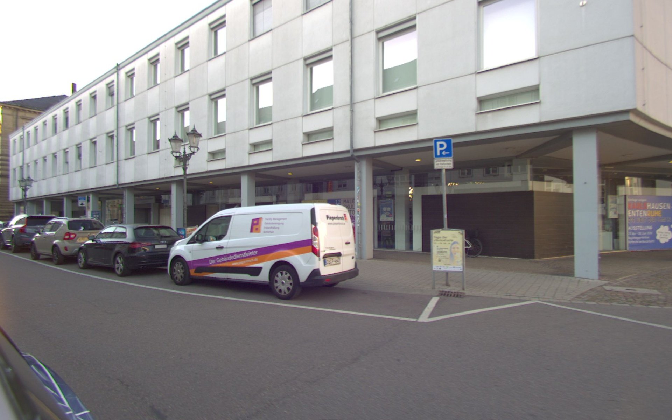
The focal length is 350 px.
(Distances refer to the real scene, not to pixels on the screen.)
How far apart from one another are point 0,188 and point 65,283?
56.1 meters

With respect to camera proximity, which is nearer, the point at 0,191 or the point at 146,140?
the point at 146,140

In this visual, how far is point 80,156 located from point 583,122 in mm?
34067

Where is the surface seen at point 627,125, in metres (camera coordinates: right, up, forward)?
(6.96, 1.91, 8.19)

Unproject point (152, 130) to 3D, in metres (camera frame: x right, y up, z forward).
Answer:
(-10.90, 4.63, 21.31)

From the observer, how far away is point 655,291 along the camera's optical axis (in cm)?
684

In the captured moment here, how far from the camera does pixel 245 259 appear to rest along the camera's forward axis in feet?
22.9

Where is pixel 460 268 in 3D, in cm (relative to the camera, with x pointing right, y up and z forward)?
(270, -122, 730)

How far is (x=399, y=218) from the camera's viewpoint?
14.5 metres

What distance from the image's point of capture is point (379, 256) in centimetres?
1300

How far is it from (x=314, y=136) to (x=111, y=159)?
63.3ft

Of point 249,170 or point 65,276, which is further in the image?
point 249,170

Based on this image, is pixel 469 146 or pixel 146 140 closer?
pixel 469 146

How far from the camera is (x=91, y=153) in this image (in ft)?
88.7

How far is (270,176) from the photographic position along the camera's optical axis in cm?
1699

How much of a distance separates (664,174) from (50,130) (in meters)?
46.1

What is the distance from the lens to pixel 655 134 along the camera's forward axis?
29.8 feet

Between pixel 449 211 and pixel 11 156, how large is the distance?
53.7 m

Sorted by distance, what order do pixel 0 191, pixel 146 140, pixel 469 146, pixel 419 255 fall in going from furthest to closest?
pixel 0 191 → pixel 146 140 → pixel 419 255 → pixel 469 146

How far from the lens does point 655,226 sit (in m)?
14.3

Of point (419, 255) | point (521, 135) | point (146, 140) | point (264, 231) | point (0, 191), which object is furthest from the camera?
point (0, 191)

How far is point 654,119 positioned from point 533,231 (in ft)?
13.7

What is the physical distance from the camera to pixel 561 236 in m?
11.8
